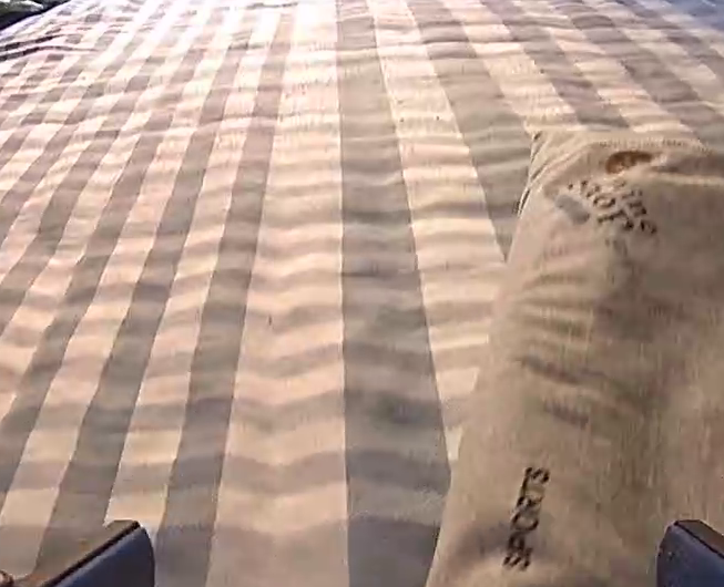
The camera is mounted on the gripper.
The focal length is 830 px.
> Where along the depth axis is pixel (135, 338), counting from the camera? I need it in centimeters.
That's 26.9cm.
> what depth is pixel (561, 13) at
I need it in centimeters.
Depth: 64.8cm.
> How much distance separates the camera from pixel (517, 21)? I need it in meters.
0.617m, roughly.
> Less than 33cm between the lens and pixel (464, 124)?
no
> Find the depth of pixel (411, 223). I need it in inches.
Estimated at 12.9in.
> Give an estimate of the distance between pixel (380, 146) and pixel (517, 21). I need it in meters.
0.283m
